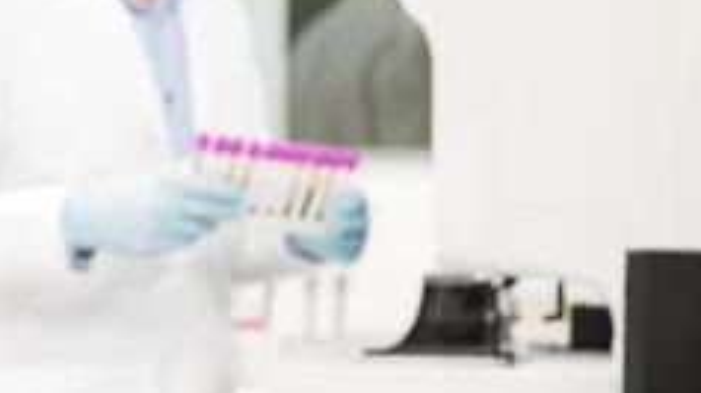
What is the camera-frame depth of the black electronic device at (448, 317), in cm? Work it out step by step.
Edge pixels: (385, 352), (512, 358)
Real size parallel to the image plane ≈ 12.3 cm
Size in the image = √((512 − 385)² + (358 − 352)²) = 127 px
Focal length ≈ 2310 px
Depth = focal length × real size / size in the image = 2310 × 12.3 / 127 = 223.7 cm
